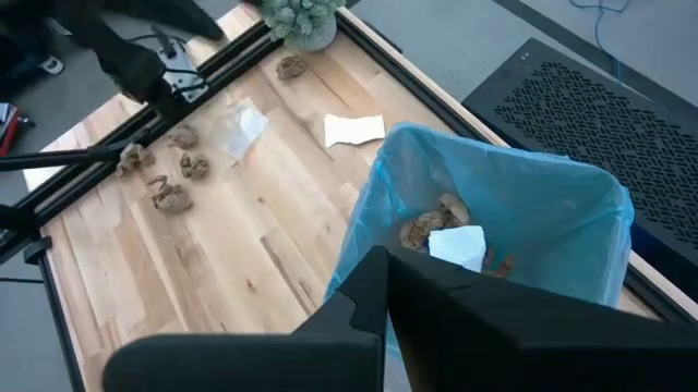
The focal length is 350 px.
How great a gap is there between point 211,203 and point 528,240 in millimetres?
513

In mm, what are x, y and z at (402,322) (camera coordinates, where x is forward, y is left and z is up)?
(75, -11, -27)

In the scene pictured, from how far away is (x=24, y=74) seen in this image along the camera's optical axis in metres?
2.096

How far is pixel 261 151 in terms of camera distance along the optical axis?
65.2 centimetres

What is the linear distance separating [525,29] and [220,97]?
1.404 meters

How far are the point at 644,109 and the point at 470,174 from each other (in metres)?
0.647

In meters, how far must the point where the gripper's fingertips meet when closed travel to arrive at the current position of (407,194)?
0.248

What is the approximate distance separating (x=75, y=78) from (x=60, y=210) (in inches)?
72.03

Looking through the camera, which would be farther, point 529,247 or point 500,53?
point 500,53

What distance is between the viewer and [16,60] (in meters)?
2.027

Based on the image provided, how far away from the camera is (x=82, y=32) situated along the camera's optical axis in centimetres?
52.0

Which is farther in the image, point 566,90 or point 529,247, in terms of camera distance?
point 566,90

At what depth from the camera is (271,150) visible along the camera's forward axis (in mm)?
648

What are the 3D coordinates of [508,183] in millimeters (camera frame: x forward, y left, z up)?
(319, -144, 13)

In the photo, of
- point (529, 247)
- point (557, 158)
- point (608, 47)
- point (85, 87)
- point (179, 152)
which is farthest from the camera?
point (85, 87)

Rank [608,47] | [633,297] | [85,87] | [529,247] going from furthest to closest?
[85,87]
[608,47]
[633,297]
[529,247]

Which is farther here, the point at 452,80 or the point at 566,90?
the point at 452,80

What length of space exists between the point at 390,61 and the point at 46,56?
240.3cm

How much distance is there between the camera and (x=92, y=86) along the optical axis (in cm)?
199.3

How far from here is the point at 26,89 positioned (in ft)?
6.909

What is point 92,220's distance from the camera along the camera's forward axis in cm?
68.4

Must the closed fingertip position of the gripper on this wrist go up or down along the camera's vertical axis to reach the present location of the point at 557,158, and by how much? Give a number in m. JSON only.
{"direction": "up", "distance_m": 0.052}

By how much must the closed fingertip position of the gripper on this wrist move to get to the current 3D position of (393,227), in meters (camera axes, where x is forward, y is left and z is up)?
(0.243, -0.032, -0.011)

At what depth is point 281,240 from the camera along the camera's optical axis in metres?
0.580

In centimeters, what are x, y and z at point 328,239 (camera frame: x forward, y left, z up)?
(56.2, 3.4, -6.6)

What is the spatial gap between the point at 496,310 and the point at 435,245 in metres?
0.301

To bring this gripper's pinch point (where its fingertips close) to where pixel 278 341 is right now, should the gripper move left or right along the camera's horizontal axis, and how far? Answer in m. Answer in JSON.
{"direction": "left", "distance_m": 0.018}
